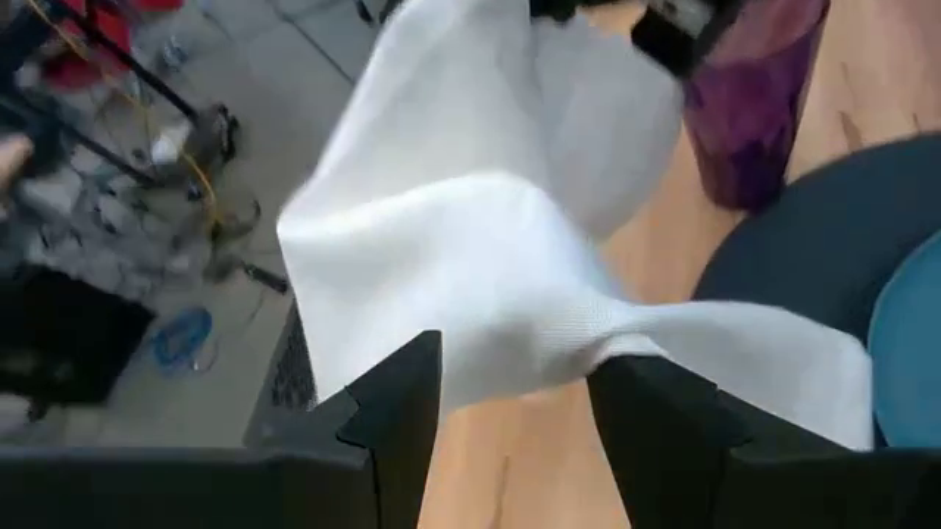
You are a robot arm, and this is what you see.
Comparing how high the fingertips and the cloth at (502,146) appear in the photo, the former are lower.
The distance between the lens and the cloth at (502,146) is 17 cm.
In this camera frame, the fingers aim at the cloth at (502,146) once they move up.
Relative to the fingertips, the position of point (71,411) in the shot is lower.
